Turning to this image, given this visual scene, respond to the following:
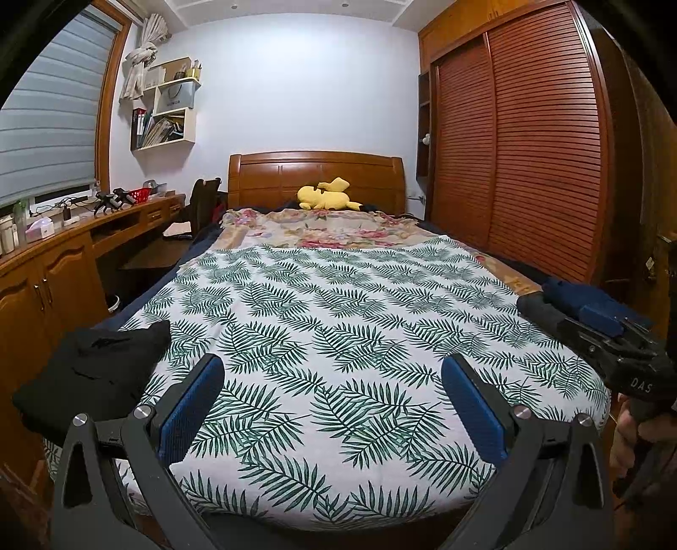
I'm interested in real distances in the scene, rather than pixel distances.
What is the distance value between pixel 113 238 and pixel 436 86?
7.086ft

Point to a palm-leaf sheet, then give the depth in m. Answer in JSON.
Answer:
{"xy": [338, 304], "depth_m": 0.653}

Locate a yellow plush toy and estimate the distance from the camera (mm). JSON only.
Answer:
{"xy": [326, 196], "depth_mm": 1726}

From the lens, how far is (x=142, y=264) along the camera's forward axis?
1.104 m

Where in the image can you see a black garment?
[93,372]

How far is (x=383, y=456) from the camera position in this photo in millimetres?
262

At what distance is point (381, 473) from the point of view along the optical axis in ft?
0.791

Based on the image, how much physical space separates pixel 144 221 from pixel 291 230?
0.910 meters

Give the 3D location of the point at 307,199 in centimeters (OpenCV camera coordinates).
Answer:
(-17.2, -57.3, 170.8)

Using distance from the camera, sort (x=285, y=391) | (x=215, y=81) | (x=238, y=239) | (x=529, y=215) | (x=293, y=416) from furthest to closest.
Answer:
1. (x=215, y=81)
2. (x=238, y=239)
3. (x=529, y=215)
4. (x=285, y=391)
5. (x=293, y=416)

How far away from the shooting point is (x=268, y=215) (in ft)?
5.223

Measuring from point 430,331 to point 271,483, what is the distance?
439 mm

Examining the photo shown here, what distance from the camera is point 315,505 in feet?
0.679

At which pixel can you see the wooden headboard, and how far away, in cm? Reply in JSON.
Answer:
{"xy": [313, 173], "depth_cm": 183.3}

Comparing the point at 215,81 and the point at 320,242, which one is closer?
the point at 320,242

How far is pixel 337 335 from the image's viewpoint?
0.528 meters

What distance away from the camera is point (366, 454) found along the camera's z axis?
26.6 centimetres

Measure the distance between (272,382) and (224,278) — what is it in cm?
49.0

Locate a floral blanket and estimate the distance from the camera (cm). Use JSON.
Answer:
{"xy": [321, 224], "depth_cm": 154.9}

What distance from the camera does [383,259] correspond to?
3.249 feet

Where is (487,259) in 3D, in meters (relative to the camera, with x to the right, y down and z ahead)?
(0.604, -0.094, 0.898)

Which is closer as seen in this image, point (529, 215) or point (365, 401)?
point (365, 401)
